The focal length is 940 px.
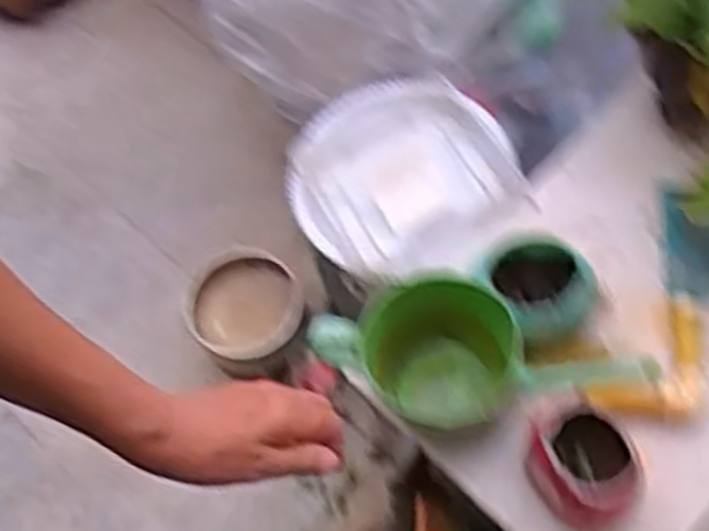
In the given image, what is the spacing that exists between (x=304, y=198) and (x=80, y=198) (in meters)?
0.585

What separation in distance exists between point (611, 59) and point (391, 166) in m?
0.345

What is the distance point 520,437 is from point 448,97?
422 mm

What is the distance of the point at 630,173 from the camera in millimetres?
1020

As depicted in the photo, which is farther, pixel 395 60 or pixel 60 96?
pixel 60 96

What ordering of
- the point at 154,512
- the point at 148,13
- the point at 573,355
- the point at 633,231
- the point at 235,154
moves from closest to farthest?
the point at 573,355
the point at 633,231
the point at 154,512
the point at 235,154
the point at 148,13

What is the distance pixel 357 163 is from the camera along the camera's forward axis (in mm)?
1102

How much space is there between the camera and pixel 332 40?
114.3 cm

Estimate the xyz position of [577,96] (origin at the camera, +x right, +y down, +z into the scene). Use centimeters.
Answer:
(30.2, -23.0, 125.1)

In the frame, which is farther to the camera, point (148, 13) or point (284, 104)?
point (148, 13)

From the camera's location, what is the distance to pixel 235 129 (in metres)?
1.520

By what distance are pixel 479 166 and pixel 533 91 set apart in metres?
0.223

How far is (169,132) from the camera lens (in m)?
1.559

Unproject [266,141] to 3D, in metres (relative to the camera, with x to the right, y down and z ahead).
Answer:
(-0.136, -0.195, 1.496)

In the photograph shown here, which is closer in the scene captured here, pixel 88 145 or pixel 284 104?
pixel 284 104

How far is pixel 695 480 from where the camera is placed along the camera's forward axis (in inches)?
34.38

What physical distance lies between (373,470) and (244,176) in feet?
1.664

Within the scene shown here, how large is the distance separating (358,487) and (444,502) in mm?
183

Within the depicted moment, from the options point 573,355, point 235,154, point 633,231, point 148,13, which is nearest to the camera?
point 573,355

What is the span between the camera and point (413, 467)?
1.126 meters

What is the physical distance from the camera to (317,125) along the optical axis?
3.731ft

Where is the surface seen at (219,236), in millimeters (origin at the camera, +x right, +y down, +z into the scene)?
(-199, -43, 1435)

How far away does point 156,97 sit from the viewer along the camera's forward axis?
1.592m
